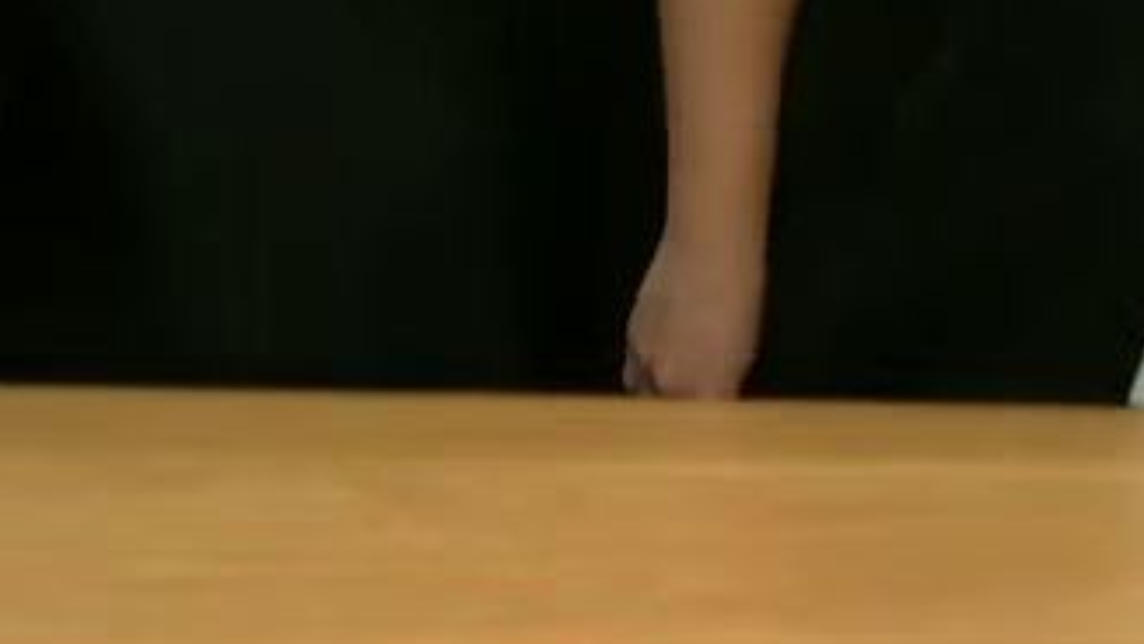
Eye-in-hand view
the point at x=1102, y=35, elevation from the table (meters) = 0.172
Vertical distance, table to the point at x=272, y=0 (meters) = 0.175
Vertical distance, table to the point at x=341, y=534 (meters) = 0.000
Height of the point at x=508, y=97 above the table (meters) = 0.132
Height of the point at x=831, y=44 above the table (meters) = 0.163
